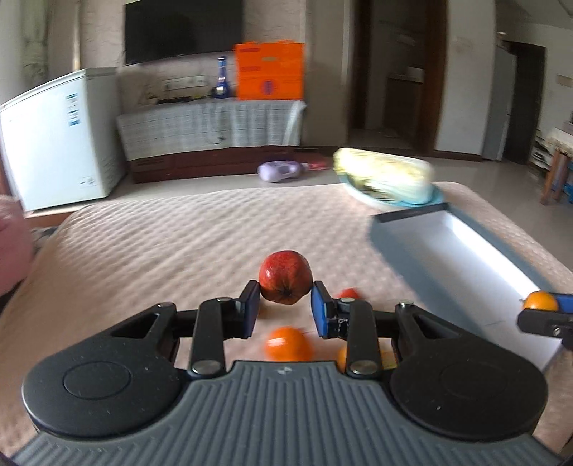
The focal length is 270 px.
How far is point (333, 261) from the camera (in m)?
0.353
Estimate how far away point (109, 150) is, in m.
1.510
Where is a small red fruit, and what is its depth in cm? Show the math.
Location: (285, 275)
Endpoints: (285, 250), (285, 304)
Apparent size = 304 - 250 = 54 px
Actual size ~ 3.1 cm
Depth = focal length * actual size / apparent size = 270 * 3.1 / 54 = 15.5 cm
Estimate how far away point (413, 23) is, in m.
2.553
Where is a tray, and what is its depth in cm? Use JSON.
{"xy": [462, 272], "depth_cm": 32.1}
